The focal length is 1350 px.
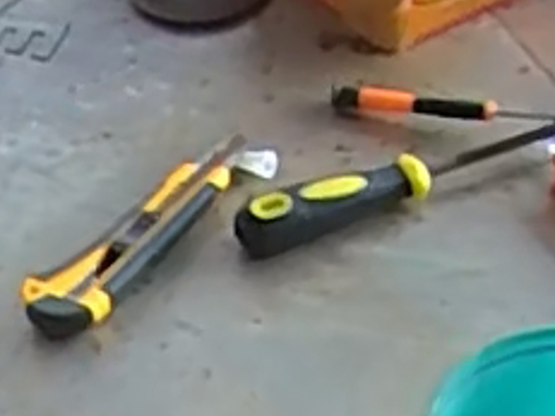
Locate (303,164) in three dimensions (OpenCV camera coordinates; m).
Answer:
(0.015, -0.024, 0.760)

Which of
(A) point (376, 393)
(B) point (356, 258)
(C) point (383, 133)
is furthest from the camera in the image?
(C) point (383, 133)

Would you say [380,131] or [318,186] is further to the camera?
[380,131]

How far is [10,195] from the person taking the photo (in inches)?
30.01

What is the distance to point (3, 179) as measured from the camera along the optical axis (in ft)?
2.53

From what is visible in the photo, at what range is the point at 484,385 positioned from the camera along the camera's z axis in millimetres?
546

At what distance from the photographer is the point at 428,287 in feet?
2.31

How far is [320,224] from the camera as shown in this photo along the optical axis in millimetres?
737

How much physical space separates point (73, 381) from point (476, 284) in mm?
212

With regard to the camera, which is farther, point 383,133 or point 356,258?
point 383,133

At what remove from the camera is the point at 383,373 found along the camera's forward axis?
650 millimetres

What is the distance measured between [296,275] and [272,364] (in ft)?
0.21

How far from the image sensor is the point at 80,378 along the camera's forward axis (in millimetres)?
668

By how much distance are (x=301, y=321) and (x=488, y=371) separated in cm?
16.3

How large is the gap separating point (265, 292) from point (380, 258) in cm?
6.4

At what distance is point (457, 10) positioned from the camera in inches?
35.37

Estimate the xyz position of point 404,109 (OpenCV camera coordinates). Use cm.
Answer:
(7.4, -5.8, 79.7)

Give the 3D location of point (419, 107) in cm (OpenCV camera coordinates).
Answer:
(8.2, -5.9, 79.0)

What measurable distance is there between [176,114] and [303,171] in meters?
0.10

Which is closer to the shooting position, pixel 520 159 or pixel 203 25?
pixel 520 159

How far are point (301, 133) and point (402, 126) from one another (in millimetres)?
60

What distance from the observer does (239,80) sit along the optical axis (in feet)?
2.71

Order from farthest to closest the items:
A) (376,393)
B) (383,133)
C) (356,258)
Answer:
(383,133)
(356,258)
(376,393)
